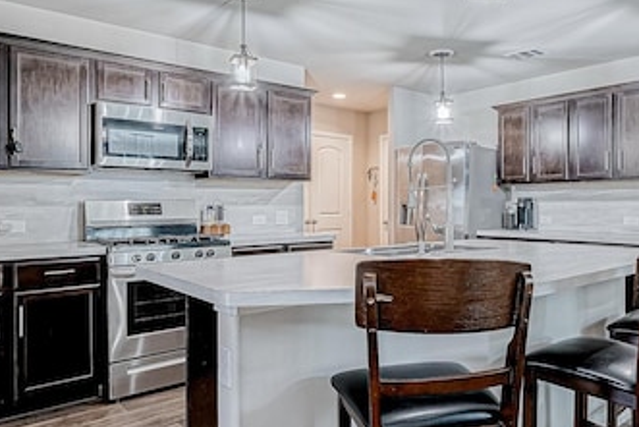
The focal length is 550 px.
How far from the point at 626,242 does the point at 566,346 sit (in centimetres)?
263

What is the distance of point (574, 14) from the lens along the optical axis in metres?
3.52

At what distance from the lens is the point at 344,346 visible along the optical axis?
2.01 metres

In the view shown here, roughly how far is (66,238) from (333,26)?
95.1 inches

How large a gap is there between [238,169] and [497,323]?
3434 millimetres

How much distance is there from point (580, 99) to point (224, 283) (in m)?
4.15

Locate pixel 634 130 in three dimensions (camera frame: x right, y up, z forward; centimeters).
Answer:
(265, 70, 430)

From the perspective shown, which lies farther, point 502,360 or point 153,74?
point 153,74

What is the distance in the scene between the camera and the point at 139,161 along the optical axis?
4022 mm

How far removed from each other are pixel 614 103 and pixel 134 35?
3944 mm

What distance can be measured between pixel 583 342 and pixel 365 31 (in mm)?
2876

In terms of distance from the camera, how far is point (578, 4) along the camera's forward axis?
3.35 metres

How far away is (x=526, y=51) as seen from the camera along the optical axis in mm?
4404

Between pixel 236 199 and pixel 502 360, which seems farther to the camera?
pixel 236 199

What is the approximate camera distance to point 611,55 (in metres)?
4.42

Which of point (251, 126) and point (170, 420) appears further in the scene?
point (251, 126)

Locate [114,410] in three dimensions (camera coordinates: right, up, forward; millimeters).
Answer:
(-1189, -1162, 3404)

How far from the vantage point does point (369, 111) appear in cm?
718

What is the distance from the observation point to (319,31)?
411 cm

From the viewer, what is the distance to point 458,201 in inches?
208

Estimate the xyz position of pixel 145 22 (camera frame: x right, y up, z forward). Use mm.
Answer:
(-1222, 1378, 4048)

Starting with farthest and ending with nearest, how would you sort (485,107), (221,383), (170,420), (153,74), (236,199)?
(485,107) → (236,199) → (153,74) → (170,420) → (221,383)

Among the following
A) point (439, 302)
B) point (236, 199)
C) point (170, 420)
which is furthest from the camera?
point (236, 199)
